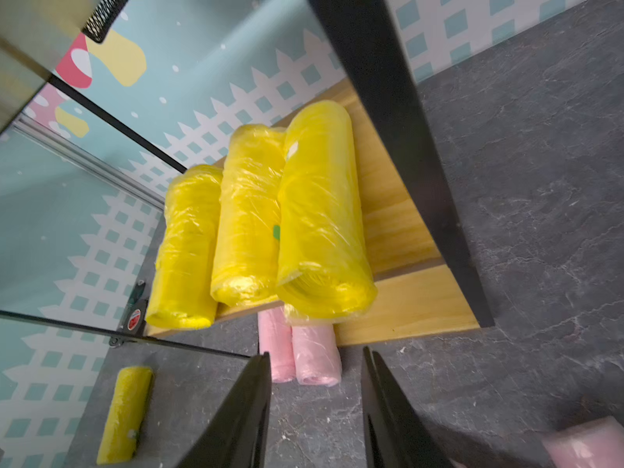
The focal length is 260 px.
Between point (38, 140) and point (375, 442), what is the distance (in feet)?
3.11

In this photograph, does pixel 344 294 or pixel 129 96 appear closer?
pixel 344 294

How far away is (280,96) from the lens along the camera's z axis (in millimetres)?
543

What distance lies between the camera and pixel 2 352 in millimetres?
553

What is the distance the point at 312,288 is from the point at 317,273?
0.01 meters

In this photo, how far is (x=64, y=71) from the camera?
1.737ft

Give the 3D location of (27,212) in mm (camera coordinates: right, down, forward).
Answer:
(-674, -47, 620)

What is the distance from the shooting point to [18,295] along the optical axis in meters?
0.58

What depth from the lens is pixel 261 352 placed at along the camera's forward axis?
33.3 centimetres

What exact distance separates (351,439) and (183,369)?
1.115 ft

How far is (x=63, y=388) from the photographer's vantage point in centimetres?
61.9

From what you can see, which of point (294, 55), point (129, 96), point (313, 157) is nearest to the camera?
point (313, 157)

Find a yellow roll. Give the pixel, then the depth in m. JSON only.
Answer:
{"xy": [320, 211], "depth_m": 0.137}

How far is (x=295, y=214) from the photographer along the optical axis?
0.14 meters

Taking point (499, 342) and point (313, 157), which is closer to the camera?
point (313, 157)

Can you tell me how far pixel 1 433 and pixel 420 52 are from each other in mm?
1053

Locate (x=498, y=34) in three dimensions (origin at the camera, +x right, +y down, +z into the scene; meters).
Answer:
(0.299, -0.298, 0.410)

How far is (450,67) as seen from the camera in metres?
0.42
